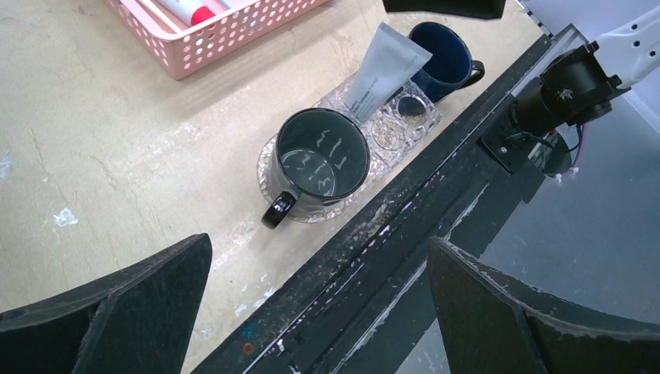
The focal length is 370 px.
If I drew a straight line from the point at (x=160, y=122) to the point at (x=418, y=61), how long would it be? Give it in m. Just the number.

0.271

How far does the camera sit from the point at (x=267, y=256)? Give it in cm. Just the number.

38.1

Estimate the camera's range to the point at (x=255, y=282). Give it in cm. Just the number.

36.9

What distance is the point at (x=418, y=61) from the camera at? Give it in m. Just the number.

0.303

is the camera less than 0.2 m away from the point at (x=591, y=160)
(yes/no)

No

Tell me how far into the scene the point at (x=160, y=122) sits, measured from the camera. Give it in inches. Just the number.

15.3

